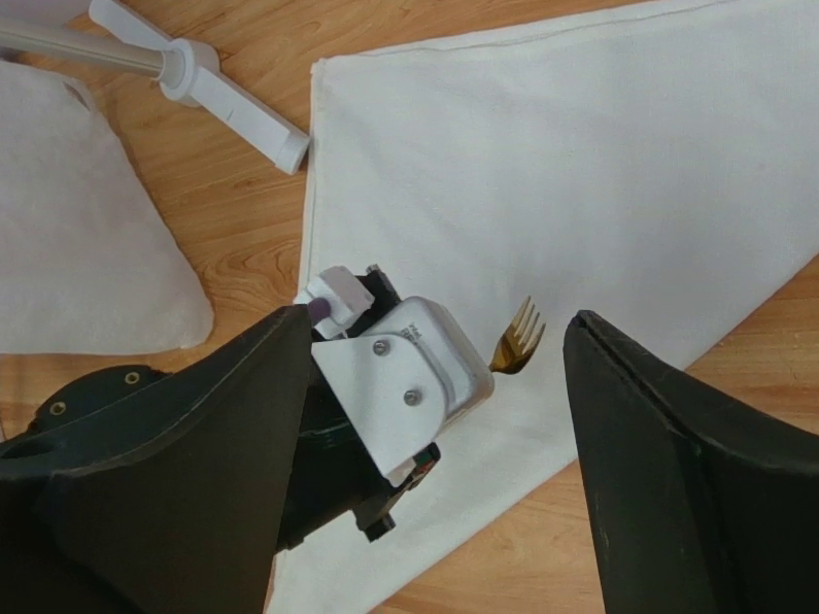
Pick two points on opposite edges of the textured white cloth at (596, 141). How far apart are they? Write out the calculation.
Real size ≈ 22.7 cm
Edge pixels: (506, 29), (741, 319)
Apparent size = √((741 − 506)² + (319 − 29)²) = 373 px
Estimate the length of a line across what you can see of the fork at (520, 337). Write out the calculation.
Real size ≈ 4.3 cm
Edge pixels: (501, 372), (536, 310)
Apparent size = √((536 − 501)² + (372 − 310)²) = 71 px
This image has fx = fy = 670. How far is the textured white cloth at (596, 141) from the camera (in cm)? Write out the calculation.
Distance = focal length × real size ÷ apparent size = 670 × 22.7 ÷ 373 = 40.8 cm
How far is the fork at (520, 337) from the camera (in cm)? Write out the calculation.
Distance = focal length × real size ÷ apparent size = 670 × 4.3 ÷ 71 = 40.6 cm
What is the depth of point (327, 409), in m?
0.280
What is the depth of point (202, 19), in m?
0.626
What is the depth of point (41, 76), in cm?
64.9
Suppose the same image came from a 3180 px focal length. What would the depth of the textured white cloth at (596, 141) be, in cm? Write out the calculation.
Distance = focal length × real size ÷ apparent size = 3180 × 22.7 ÷ 373 = 193.5 cm
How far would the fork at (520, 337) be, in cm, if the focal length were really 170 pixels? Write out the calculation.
Distance = focal length × real size ÷ apparent size = 170 × 4.3 ÷ 71 = 10.3 cm
